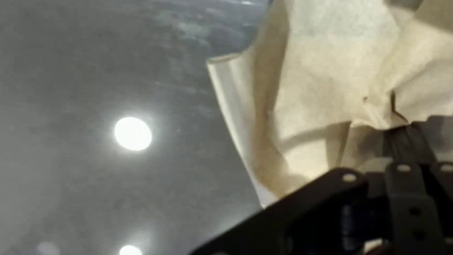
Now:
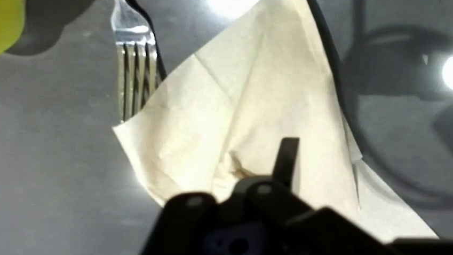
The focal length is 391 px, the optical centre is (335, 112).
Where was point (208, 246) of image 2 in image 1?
on the gripper
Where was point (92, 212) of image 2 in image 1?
[20, 13]
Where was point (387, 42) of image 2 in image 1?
out of view
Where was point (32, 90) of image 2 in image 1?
out of view
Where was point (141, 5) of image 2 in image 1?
out of view
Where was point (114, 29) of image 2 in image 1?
out of view
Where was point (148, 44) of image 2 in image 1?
out of view
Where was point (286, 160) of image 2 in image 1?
on the gripper
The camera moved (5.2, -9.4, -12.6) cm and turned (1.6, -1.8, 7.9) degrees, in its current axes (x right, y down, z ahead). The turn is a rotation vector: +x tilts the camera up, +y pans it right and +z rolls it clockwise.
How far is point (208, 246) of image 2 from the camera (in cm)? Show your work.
Same point in image 1: it moves with the camera, so can't triangulate
Estimated depth ≈ 10.4 cm
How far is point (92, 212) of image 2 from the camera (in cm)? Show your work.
Same point in image 1: (20, 13)
Lens distortion: small
Corrected for the turn = (20, 13) rotated by (-1.6, 1.8, -7.9) degrees = (32, 69)
Parallax in y = 69 - 212 = -143 px
Pixels from centre = 69 - 112 = -43 px
Depth = (focal length · move down - pixels from centre · move ahead) / parallax = (391 · (-9.4) - (-43) · (-12.6)) / (-143) = (-3675.4 - 541.8) / (-143) = -4217.2 / (-143) = 29.5 cm
